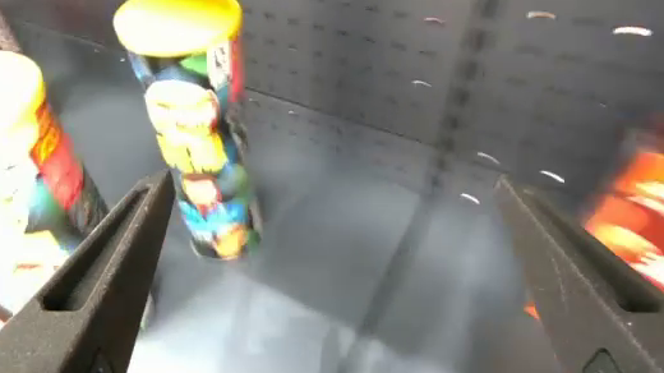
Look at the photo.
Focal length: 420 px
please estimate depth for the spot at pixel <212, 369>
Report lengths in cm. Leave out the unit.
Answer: 30.8
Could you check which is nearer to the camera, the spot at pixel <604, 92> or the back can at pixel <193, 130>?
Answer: back can at pixel <193, 130>
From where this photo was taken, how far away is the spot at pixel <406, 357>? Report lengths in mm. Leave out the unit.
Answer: 326
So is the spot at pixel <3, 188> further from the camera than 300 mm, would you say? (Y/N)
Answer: N
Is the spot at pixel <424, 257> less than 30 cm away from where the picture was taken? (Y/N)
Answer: N
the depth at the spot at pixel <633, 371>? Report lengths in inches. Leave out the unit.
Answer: 2.8
